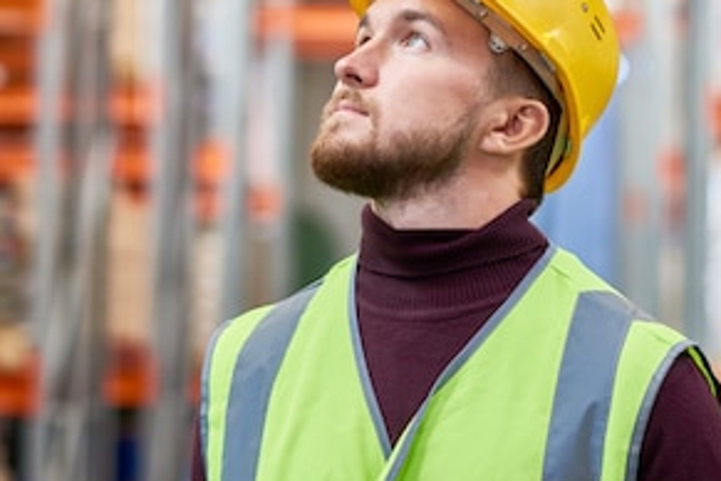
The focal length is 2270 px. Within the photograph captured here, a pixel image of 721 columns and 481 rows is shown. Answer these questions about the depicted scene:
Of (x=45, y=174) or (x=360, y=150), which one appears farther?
(x=45, y=174)

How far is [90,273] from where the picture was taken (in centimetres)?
1069

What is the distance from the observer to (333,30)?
19266mm

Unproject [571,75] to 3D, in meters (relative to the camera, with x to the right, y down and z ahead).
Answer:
(0.25, -0.20, 2.76)

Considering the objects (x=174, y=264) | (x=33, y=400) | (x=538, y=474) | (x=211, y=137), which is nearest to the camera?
(x=538, y=474)

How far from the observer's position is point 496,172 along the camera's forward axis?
274 centimetres

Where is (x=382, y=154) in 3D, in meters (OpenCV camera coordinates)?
(0.03, -0.10, 2.68)

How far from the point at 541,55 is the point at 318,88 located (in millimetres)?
20601

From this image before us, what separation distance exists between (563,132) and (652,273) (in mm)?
14969

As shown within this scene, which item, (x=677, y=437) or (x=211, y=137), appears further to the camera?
(x=211, y=137)

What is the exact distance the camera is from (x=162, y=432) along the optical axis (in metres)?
12.8

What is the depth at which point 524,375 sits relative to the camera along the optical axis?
8.41 feet

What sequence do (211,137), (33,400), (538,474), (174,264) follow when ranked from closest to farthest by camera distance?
1. (538,474)
2. (33,400)
3. (174,264)
4. (211,137)

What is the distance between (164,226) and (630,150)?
24.8ft

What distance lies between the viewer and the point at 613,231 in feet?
64.1

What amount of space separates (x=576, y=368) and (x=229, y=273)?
12583mm

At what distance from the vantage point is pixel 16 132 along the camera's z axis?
15471 mm

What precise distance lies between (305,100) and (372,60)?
20627 mm

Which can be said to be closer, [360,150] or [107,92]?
[360,150]

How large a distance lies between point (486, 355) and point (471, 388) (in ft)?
0.14

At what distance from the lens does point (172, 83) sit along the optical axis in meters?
12.6

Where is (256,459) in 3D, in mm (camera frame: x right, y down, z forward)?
(-123, 260, 2679)

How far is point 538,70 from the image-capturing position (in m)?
2.77
